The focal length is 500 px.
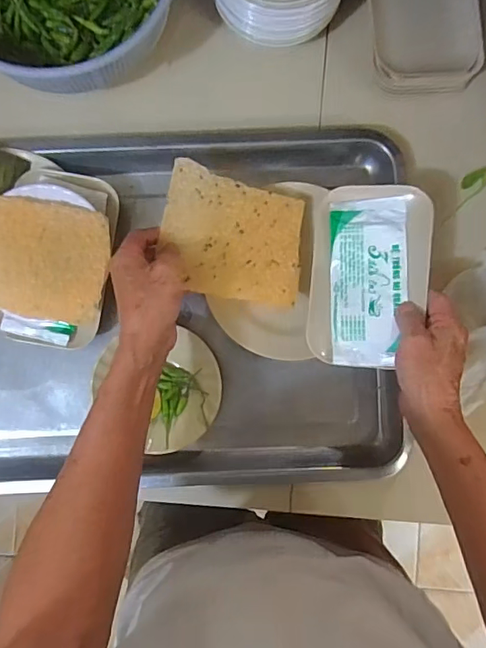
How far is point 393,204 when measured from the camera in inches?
18.01

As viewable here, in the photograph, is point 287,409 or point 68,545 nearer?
point 68,545

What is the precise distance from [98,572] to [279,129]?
43.6 cm

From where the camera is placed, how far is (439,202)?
0.517m

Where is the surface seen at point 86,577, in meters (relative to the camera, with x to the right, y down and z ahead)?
(-0.099, 0.160, 0.309)

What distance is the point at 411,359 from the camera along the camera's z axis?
0.393 m

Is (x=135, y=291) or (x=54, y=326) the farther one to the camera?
(x=54, y=326)

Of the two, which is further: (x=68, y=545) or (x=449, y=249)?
(x=449, y=249)

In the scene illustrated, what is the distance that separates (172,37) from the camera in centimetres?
51.4

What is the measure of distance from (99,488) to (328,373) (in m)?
0.267

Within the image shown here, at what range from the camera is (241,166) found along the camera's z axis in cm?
50.9

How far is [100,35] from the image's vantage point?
481 mm

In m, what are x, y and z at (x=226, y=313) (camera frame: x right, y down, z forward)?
(-0.016, -0.011, 0.491)

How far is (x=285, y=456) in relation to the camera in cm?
51.0

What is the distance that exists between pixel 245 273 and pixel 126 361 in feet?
0.498

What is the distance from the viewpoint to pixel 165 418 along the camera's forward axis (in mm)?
493

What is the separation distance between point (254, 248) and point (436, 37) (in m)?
0.259

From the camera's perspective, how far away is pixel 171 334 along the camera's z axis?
0.394 m

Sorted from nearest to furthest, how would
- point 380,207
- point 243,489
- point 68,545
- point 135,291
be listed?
point 68,545 → point 135,291 → point 380,207 → point 243,489

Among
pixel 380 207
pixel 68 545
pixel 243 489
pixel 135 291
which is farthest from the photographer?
pixel 243 489

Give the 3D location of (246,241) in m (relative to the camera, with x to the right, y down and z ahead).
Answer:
(0.003, -0.077, 0.463)

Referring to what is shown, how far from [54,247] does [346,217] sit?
10.63 inches

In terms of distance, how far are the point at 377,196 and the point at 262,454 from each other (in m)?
0.277
